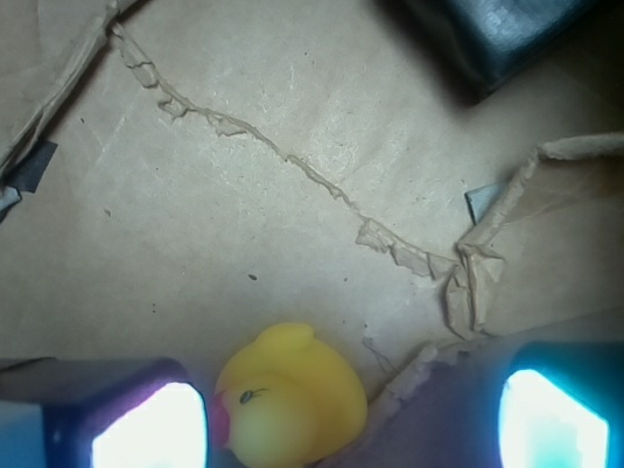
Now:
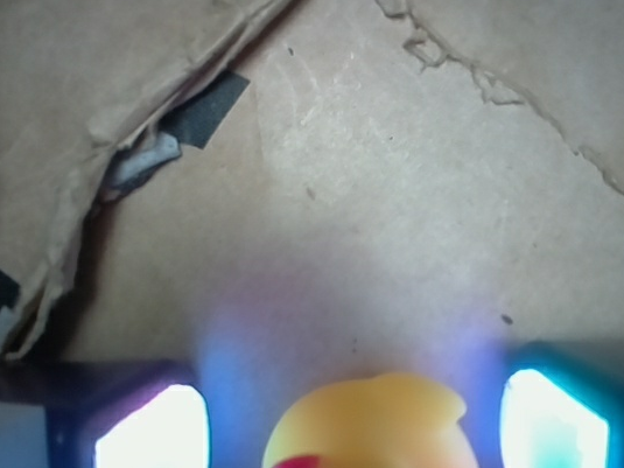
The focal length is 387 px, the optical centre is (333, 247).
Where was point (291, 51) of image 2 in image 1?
[82, 121]
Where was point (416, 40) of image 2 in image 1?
[164, 101]
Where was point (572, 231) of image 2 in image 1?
[288, 213]
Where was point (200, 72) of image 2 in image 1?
[20, 146]
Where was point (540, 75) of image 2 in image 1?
[256, 111]
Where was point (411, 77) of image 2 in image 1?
[165, 126]
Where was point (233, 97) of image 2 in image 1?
[49, 156]
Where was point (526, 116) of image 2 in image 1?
[249, 140]
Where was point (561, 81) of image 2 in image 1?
[271, 113]
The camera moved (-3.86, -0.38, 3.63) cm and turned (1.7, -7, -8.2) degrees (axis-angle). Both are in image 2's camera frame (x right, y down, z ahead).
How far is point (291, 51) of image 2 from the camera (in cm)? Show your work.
Match in image 1: (82, 121)
Lens distortion: too large to triangulate
Depth ≈ 6.4 cm
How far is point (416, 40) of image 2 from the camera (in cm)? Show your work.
Match in image 1: (164, 101)
Lens distortion: small
Without the rotation = (164, 101) rotated by (-1.7, 7, 8.2) degrees = (239, 101)
Parallax in x = 239 - 416 = -177 px
Pixels from centre = 239 - 333 = -94 px
Depth = (focal length × move right - pixels from centre × move ahead) / parallax = (387 × (-3.86) - (-94) × 3.63) / (-177) = (-1493.82 - (-341.22)) / (-177) = -1152.6 / (-177) = 6.5 cm
